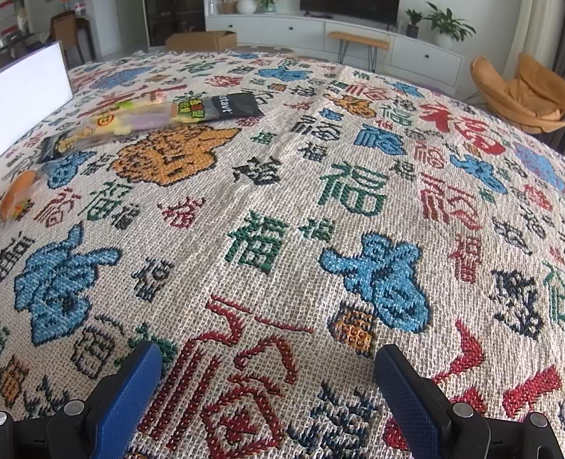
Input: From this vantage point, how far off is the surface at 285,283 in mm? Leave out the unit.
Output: 136
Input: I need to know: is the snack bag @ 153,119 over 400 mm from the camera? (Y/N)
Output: N
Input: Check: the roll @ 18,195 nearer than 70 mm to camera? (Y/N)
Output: N
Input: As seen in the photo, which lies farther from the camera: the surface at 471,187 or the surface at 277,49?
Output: surface at 277,49
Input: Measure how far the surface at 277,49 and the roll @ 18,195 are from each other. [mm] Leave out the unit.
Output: 2716
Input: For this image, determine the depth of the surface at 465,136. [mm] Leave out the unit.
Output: 281
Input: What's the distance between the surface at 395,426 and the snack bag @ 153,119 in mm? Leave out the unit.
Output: 279
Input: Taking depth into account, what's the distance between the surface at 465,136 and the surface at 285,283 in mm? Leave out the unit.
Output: 284
